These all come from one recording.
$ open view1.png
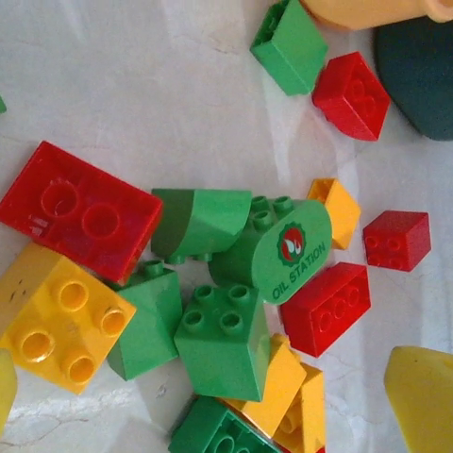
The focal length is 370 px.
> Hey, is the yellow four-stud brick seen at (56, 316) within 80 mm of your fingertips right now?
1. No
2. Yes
2
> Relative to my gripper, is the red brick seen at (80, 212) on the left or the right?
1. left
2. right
1
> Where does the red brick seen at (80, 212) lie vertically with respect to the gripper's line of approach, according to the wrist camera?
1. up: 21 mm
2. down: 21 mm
1
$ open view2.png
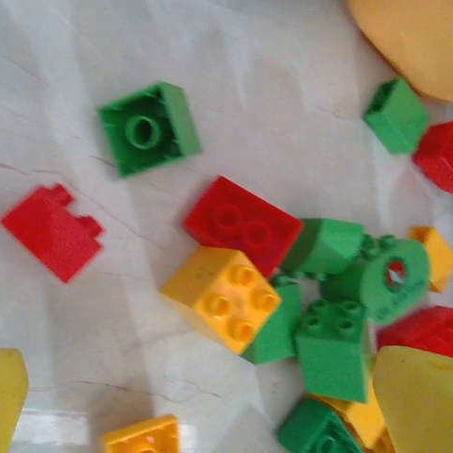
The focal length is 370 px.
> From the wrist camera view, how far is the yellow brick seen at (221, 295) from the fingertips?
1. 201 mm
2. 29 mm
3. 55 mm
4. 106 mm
3
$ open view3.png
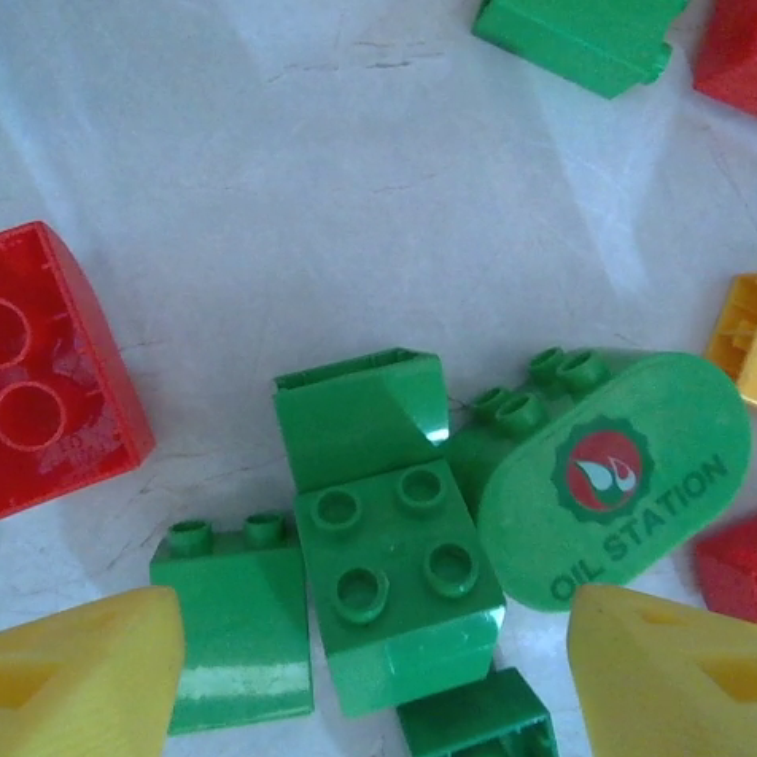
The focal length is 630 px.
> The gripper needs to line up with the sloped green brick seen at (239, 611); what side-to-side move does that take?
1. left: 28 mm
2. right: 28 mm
1
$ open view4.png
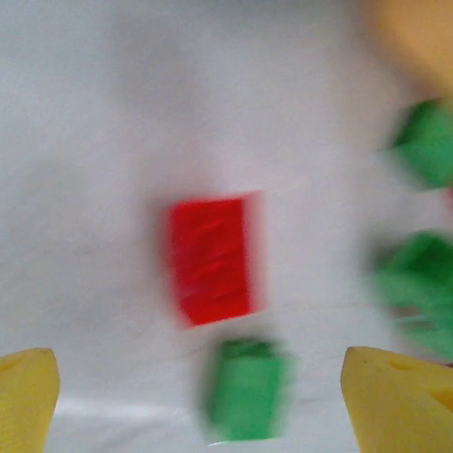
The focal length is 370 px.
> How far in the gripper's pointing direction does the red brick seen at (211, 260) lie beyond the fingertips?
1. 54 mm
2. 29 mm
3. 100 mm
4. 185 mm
1
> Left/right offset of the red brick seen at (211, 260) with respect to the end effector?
right: 5 mm
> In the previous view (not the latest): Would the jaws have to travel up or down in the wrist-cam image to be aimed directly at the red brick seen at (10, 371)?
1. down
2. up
2
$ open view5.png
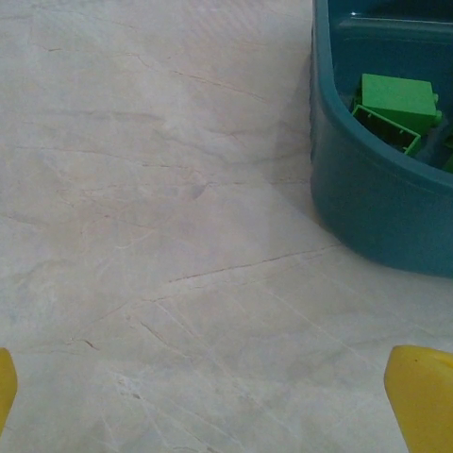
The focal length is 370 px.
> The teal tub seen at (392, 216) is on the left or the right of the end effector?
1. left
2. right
2
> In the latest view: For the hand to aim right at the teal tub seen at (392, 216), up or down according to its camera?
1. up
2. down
1
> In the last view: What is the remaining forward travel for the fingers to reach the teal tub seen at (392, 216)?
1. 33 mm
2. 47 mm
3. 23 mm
2
